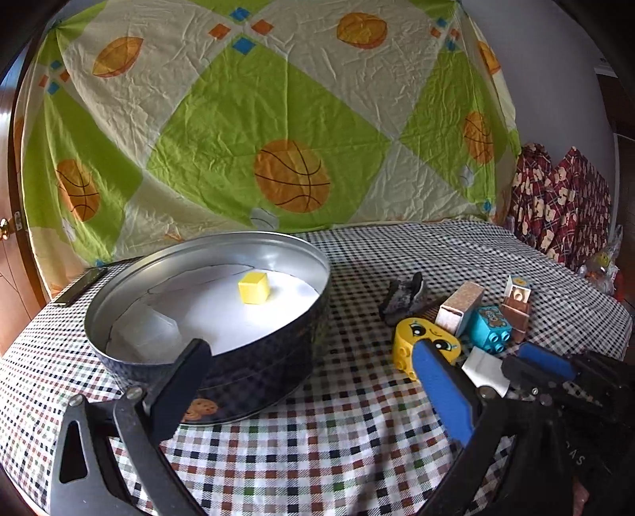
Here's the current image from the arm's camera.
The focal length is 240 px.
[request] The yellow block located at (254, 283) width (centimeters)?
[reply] approximately 3.7 centimeters
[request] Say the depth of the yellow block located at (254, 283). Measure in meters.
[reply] approximately 0.271 meters
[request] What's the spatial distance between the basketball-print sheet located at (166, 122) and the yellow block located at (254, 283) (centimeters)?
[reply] approximately 39.4 centimeters
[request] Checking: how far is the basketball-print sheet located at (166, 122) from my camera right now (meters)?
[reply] approximately 0.356 meters
